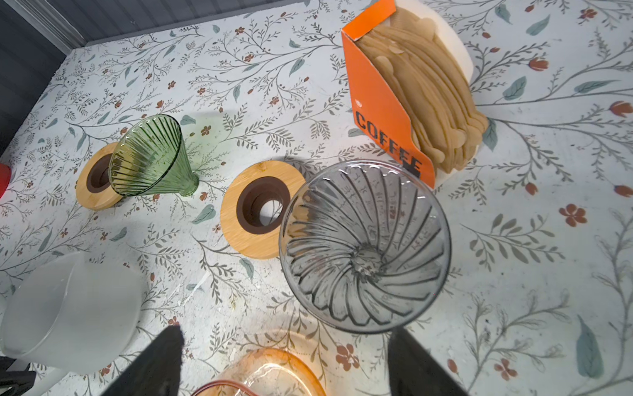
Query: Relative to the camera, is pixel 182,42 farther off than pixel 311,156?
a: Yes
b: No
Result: a
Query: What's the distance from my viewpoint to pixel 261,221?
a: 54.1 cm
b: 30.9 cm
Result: b
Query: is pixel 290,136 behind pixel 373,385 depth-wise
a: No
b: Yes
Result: b
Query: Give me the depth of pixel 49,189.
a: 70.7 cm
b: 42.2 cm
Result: b
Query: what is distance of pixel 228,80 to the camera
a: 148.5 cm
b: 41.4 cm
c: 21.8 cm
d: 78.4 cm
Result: b
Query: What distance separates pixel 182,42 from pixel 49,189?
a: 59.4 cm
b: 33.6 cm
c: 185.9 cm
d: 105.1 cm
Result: b
